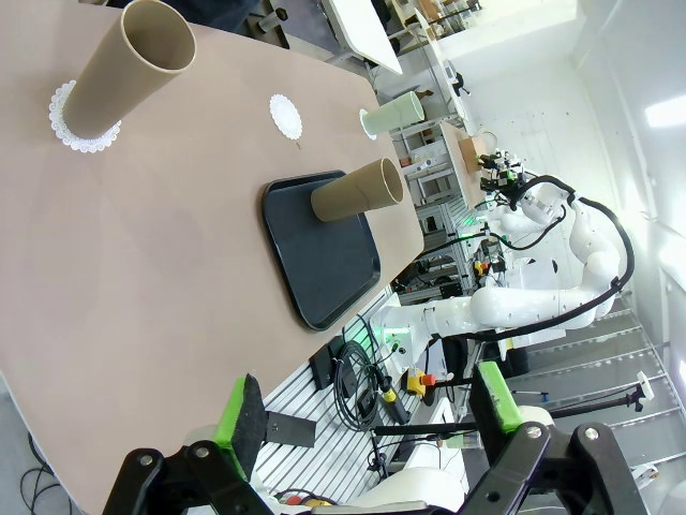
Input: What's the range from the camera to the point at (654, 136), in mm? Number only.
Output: 2787
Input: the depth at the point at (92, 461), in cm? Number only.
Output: 29.0
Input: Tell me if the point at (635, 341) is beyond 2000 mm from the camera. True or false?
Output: True
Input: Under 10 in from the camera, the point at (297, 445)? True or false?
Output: False
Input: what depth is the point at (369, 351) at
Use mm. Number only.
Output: 1085
